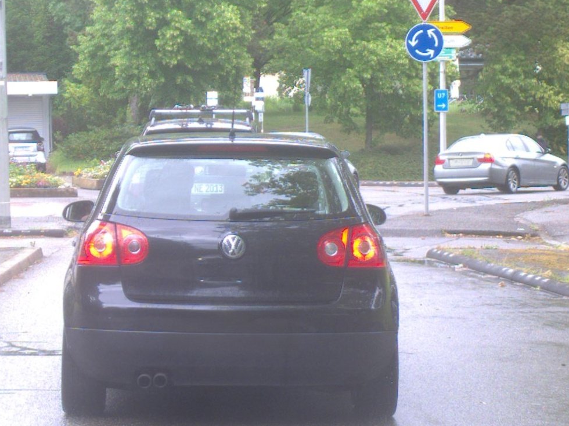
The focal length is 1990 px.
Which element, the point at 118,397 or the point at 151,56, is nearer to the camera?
the point at 118,397

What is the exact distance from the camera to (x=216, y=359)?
9471 mm

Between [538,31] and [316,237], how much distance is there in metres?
63.2

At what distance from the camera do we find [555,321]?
16.2 m

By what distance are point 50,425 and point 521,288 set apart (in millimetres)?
9744

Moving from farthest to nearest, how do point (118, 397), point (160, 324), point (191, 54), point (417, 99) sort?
point (417, 99) > point (191, 54) > point (118, 397) > point (160, 324)

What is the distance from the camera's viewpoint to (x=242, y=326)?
9.48 meters

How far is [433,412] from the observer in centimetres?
1083

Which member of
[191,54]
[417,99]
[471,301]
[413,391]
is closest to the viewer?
[413,391]

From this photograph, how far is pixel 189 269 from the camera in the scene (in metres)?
9.58

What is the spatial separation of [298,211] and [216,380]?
1.04 metres

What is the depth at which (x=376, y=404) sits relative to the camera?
1022 cm

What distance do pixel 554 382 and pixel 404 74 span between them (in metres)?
56.3

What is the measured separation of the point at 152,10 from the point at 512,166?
70.5 feet

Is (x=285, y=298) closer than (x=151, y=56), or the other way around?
(x=285, y=298)

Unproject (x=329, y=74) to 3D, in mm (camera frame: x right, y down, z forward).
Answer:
(1561, -4783, 68961)

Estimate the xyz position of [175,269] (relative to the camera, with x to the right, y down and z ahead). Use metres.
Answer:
(-0.52, 0.27, 9.59)

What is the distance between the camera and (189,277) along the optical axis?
9.55m

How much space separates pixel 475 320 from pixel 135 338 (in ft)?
23.3

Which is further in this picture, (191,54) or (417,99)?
(417,99)

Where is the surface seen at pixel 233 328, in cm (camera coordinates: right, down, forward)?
(-25, 55, 948)

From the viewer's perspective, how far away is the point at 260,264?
9540 millimetres

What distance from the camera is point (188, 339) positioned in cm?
943
